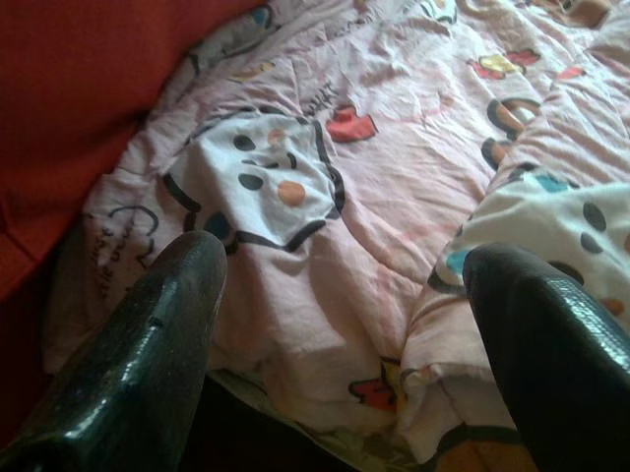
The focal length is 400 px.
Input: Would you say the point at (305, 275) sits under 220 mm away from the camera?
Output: Nope.
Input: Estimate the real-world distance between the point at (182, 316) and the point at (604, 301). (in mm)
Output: About 300 mm.
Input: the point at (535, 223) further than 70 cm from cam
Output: Nope.
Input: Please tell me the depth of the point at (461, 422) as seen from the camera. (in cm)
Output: About 28 cm.
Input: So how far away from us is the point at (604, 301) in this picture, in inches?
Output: About 11 in.
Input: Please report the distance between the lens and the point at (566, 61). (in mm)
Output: About 560 mm.
